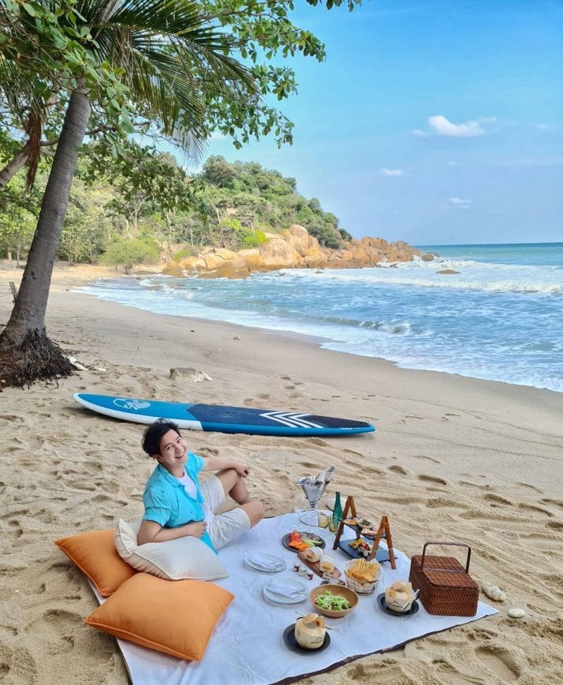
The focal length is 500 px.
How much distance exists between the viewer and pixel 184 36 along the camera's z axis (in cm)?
517

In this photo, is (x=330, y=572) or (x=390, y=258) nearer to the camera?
(x=330, y=572)

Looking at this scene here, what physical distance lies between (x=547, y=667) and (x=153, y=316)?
465 inches

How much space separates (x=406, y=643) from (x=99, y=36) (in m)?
5.70

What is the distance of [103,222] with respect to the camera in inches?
1255

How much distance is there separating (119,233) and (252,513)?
36480mm

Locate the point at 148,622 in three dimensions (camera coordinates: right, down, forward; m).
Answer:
(-0.55, 1.15, 2.04)

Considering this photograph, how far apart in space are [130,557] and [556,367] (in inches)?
301

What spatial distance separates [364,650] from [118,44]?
5.55 metres

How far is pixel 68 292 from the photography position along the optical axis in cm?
1748

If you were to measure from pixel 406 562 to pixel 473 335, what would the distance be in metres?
9.07

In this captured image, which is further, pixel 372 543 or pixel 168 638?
pixel 372 543

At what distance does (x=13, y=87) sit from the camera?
14.7ft

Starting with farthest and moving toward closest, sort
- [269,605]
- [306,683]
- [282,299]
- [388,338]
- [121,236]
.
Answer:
[121,236] > [282,299] > [388,338] > [269,605] > [306,683]

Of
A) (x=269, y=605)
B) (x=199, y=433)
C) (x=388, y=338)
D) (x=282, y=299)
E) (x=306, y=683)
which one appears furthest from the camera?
(x=282, y=299)

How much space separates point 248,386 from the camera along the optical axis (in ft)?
21.2

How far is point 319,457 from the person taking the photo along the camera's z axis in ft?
14.3

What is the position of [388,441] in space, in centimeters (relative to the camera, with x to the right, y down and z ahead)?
(104, 97, 482)

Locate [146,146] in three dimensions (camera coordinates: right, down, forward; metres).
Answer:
(-1.80, -2.61, 6.59)

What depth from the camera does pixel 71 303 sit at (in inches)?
555

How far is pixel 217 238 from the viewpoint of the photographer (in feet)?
126

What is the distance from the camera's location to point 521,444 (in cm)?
482

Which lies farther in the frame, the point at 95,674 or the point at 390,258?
the point at 390,258
